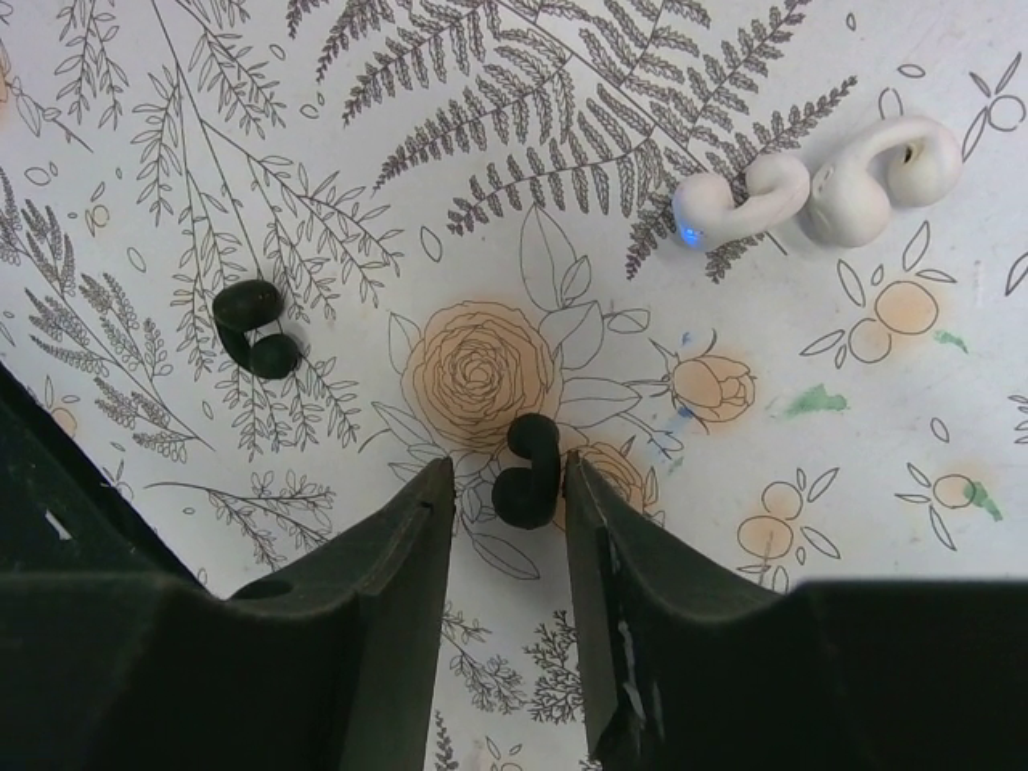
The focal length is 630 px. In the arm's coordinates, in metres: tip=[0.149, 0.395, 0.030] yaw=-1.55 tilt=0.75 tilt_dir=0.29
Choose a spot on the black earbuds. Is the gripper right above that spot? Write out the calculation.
Black earbuds: pixel (529, 476)
Going straight down, the gripper lands at: (520, 461)
Gap right in the image ≈ 0.002 m
Gap up in the image ≈ -0.004 m
Image right, in the arm's axes = (cos(yaw), sin(yaw)) = (cos(-1.55), sin(-1.55)) = (0.021, -1.000)
Image up, in the arm's axes = (-sin(yaw), cos(yaw)) = (1.000, 0.021)
Move = gap right × image right + gap up × image up = 0.002 × (0.021, -1.000) + (-0.004) × (1.000, 0.021) = (-0.004, -0.002) m
Target = tip + move = (0.149, 0.395) + (-0.004, -0.002) = (0.145, 0.393) m
Length of the move = √((-0.004)² + (-0.002)²) = 0.004 m
Lined up (within 0.02 m)? 0.004 < 0.02, so yes
